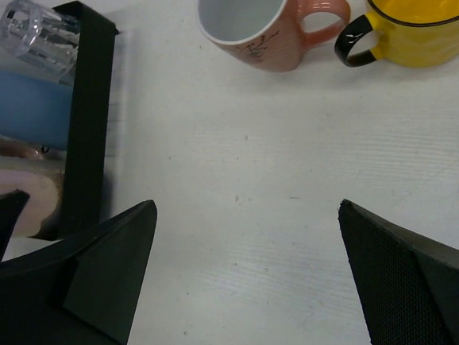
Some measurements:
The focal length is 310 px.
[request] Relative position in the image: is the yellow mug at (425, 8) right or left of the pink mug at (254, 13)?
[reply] Right.
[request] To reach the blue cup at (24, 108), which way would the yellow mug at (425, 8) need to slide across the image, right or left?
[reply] Left.
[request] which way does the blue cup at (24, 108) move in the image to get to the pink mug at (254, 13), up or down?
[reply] Up.
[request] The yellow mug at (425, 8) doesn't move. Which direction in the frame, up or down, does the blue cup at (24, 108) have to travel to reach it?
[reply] Up.
